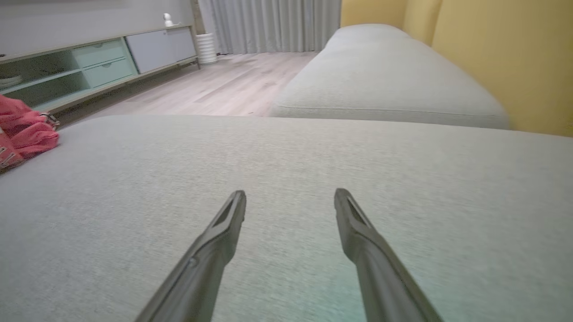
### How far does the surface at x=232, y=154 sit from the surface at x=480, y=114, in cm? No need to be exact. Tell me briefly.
roughly 50cm

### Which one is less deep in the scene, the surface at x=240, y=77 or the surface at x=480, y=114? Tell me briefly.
Closer: the surface at x=480, y=114

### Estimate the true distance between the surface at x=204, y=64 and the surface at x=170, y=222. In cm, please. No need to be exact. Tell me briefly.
Approximately 347cm.

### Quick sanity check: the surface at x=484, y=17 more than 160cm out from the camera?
No.

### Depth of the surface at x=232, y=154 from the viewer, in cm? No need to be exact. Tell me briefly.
27cm from the camera.

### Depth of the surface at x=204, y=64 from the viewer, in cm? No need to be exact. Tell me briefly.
About 306cm from the camera.

